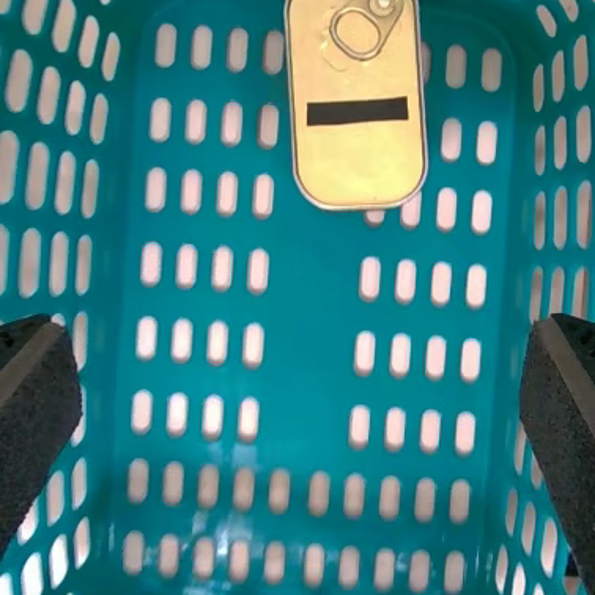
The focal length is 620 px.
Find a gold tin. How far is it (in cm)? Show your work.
Pixel: (351, 19)
Edge pixels: (290, 92), (421, 85)
Apparent size = sqrt((421 - 290)^2 + (92 - 85)^2) = 131 px
True size ≈ 5.5 cm
Distance = focal length * true size / apparent size = 620 * 5.5 / 131 = 26.0 cm
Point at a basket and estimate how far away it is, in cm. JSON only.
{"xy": [296, 477], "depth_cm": 30.9}
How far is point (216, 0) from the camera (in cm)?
30.3
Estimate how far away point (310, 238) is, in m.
0.307
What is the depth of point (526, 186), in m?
0.295
